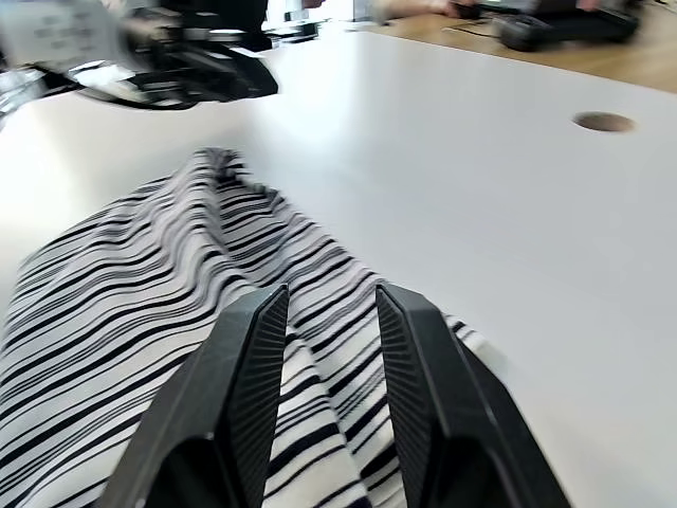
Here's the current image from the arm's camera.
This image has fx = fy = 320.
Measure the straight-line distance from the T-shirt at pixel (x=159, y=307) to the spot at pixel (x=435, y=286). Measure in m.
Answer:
about 0.150 meters
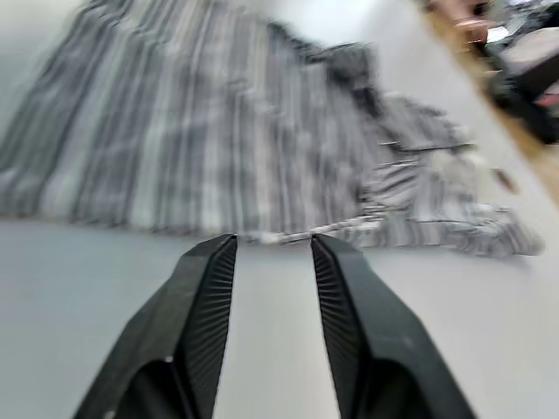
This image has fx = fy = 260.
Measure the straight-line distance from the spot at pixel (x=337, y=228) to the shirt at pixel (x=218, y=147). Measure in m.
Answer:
about 0.108 meters
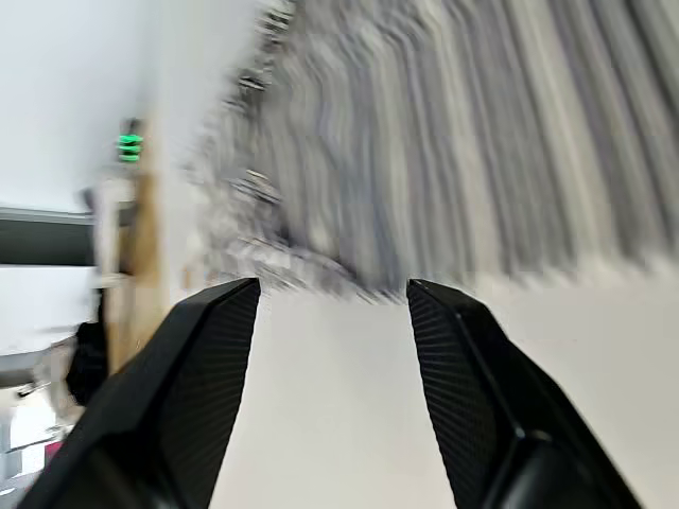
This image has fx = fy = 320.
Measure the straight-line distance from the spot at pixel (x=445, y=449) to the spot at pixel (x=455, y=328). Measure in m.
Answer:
about 0.030 meters
